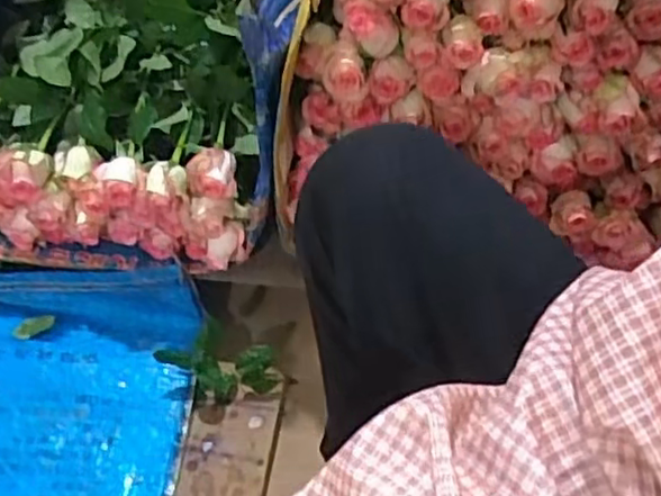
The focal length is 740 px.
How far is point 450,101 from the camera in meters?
0.643

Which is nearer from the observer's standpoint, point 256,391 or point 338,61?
point 338,61

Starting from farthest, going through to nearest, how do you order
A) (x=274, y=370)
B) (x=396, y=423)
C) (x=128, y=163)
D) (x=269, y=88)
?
(x=274, y=370), (x=128, y=163), (x=269, y=88), (x=396, y=423)

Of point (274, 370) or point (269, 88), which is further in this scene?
point (274, 370)

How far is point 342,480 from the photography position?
28.3 centimetres

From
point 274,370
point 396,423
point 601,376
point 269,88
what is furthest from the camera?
point 274,370

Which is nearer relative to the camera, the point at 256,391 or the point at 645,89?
the point at 645,89

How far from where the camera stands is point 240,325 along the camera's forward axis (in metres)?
0.815

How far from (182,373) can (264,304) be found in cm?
13.0

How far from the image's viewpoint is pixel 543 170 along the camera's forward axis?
2.227 feet

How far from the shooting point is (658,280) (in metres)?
0.247

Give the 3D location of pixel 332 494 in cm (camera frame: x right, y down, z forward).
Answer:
(0.0, 9.3, 29.0)

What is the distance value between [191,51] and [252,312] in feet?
0.951

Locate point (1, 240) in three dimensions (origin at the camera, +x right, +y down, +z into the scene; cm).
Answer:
(-34.0, -0.8, 75.7)

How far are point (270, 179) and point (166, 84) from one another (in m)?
0.193

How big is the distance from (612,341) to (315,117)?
0.480 m

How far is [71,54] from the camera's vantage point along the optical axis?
0.754 metres

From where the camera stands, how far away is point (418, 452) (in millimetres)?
273

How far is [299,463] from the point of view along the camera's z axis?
0.687 m

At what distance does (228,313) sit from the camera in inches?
32.47

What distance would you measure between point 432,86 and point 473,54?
1.74 inches

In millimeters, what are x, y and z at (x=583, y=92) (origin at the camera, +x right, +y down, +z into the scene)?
(226, -139, 656)

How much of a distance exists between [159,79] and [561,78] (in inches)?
15.72
